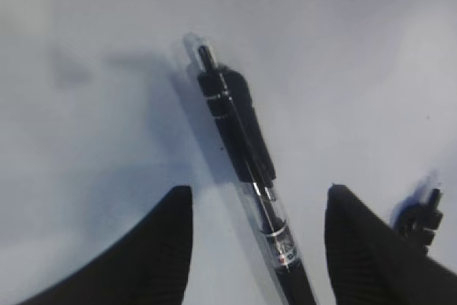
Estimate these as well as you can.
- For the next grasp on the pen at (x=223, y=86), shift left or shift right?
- left
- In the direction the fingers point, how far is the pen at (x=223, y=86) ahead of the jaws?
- 2.5 cm
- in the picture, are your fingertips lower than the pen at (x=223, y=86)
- yes
